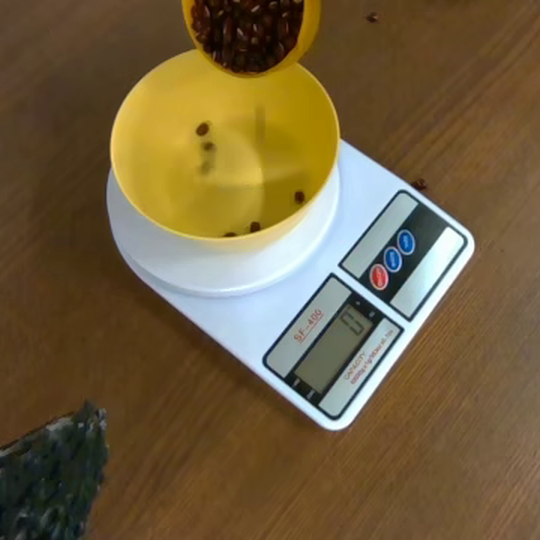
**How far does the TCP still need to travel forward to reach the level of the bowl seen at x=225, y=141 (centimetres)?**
23.7

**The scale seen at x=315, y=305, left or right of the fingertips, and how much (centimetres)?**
1.3 to the left

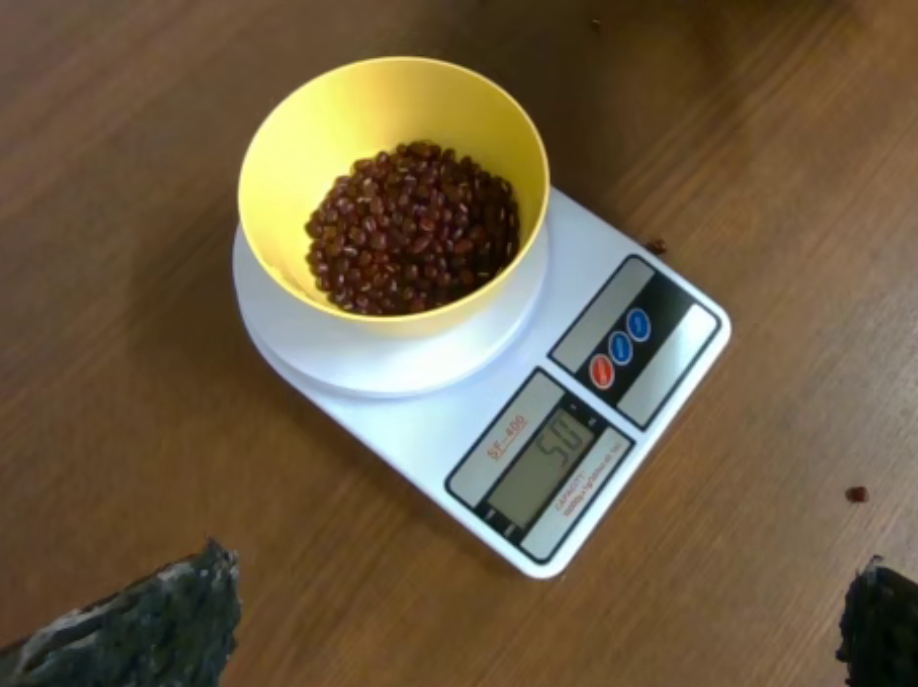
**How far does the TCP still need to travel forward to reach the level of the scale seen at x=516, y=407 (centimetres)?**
18.2

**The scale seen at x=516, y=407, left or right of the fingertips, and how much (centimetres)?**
1.5 to the left

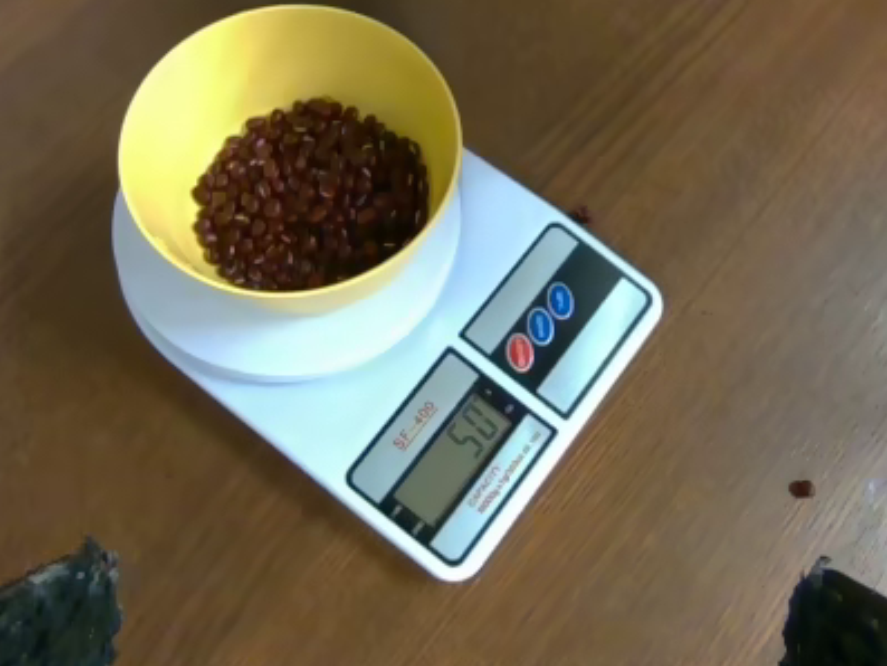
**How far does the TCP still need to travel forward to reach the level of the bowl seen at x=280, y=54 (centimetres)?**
23.7

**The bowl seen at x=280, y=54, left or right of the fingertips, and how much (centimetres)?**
7.2 to the left

